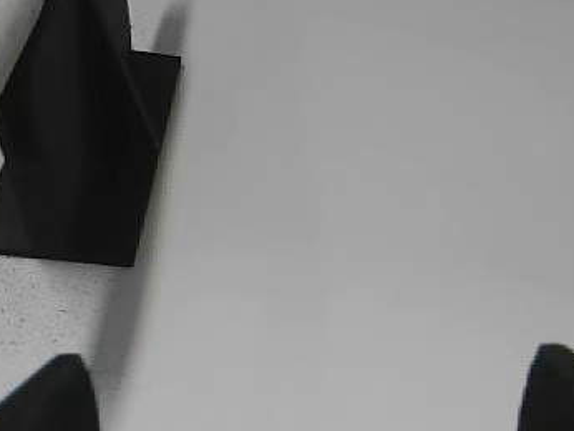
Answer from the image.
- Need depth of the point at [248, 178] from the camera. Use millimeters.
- About 447 mm.
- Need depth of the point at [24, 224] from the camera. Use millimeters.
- About 385 mm.
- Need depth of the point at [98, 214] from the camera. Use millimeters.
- About 419 mm.
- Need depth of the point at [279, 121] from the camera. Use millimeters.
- About 476 mm.
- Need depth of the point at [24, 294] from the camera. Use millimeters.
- About 393 mm.
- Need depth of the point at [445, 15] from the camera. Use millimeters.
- About 547 mm.
